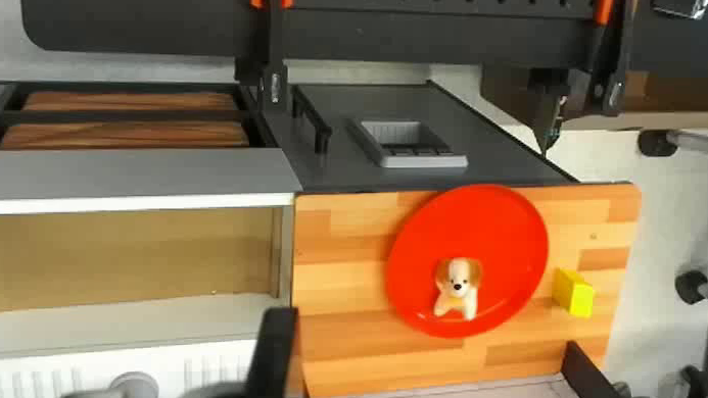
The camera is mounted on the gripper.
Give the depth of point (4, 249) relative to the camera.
~0.783 meters

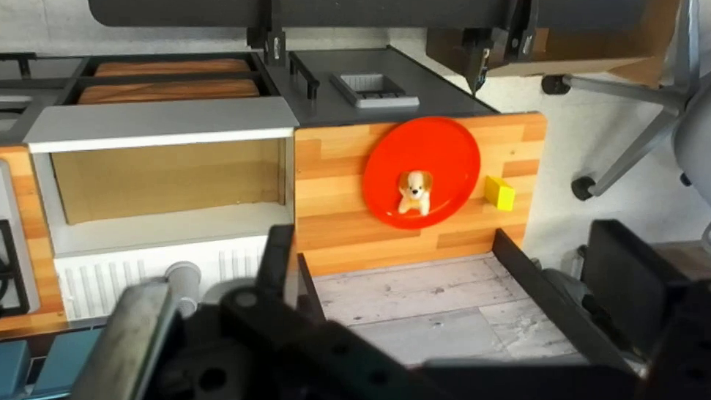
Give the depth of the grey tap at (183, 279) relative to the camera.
~0.743 meters

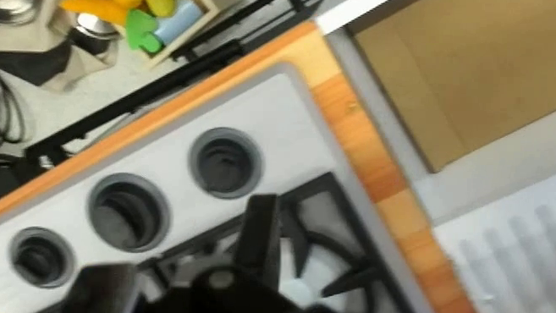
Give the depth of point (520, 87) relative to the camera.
~0.461 meters

